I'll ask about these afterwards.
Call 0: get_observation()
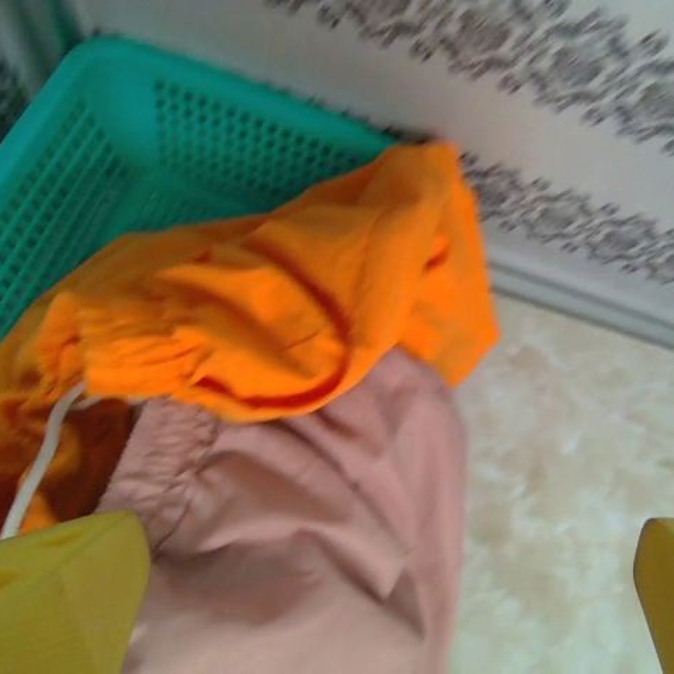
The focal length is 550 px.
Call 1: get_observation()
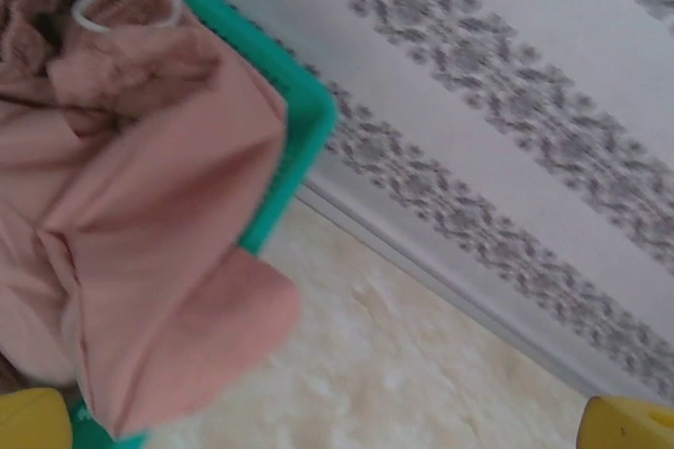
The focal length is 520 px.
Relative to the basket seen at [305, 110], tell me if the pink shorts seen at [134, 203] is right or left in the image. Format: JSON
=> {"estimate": "left"}
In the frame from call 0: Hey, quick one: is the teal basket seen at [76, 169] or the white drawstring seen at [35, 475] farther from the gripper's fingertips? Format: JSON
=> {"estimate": "teal basket"}
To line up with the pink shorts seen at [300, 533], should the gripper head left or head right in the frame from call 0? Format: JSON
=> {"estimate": "left"}
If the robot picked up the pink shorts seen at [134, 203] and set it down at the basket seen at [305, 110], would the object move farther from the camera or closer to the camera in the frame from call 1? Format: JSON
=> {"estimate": "farther"}
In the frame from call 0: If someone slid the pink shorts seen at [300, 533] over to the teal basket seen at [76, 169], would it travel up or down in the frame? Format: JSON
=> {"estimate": "up"}
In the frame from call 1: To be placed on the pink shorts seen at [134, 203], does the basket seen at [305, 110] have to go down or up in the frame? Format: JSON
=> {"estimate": "down"}
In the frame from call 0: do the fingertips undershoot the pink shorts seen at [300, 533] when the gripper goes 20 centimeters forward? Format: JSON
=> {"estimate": false}
